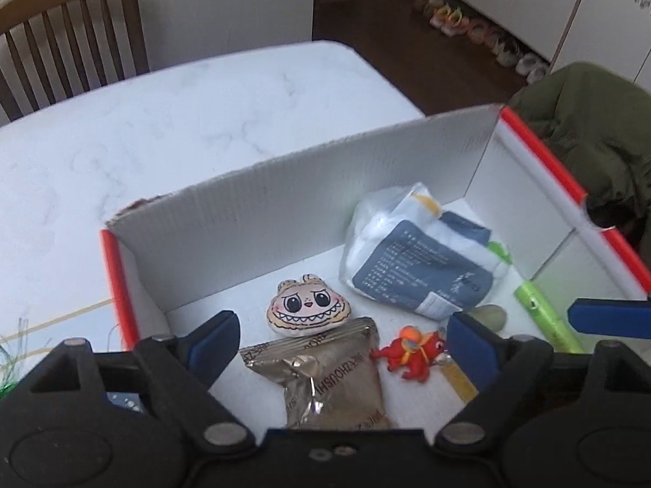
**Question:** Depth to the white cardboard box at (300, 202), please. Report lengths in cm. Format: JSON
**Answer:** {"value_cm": 25.8}

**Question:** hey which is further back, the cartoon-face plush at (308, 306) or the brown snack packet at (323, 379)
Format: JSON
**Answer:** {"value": "cartoon-face plush"}

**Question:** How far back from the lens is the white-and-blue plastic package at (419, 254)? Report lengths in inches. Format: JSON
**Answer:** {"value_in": 10.3}

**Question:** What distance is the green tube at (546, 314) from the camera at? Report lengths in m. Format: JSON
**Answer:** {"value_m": 0.285}

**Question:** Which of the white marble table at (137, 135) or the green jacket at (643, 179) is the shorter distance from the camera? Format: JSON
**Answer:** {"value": "white marble table"}

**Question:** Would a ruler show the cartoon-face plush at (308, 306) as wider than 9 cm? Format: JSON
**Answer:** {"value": false}

